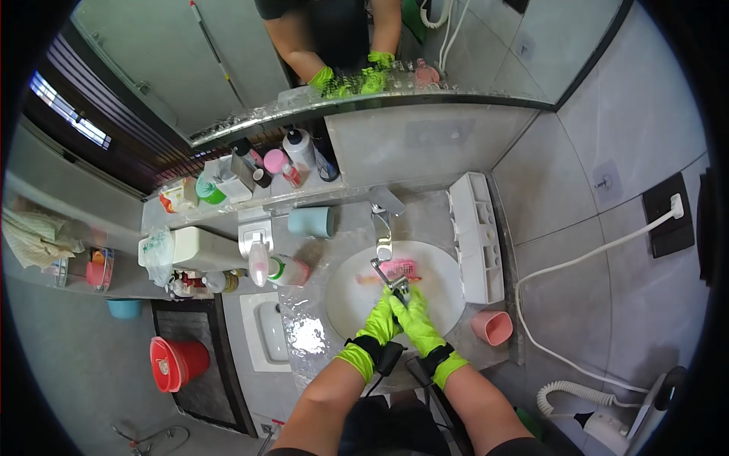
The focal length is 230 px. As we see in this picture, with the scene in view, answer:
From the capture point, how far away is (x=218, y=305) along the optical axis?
1.288 metres

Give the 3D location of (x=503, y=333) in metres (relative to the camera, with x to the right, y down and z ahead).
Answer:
(0.344, 0.255, 0.435)

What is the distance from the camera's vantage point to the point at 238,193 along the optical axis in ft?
1.835

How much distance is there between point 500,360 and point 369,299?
0.447m

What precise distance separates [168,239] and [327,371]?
2.093 ft

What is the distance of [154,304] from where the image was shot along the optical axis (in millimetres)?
1319

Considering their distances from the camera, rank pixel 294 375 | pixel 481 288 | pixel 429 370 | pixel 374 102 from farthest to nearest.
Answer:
pixel 294 375 → pixel 481 288 → pixel 429 370 → pixel 374 102

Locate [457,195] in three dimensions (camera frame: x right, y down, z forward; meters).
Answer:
(0.249, -0.077, 0.555)

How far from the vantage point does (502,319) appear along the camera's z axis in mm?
467

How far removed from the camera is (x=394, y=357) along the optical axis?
39.1 cm

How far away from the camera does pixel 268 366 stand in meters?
1.235

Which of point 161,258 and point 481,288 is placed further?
point 161,258

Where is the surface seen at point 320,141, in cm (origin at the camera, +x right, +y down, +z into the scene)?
(-8.2, -17.9, 47.1)

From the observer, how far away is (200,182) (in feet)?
1.772

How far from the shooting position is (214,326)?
125.7cm

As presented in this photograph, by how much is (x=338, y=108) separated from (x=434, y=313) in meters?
0.588

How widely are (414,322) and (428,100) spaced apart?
0.410 meters

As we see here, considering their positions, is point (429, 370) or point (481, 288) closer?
point (429, 370)

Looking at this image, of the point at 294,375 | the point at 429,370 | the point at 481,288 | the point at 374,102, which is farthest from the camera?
the point at 294,375

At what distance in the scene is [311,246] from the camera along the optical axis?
0.607 metres

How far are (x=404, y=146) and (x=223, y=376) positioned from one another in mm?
1766

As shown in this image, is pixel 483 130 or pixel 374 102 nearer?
pixel 374 102

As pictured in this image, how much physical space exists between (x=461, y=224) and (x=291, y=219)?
1.386ft
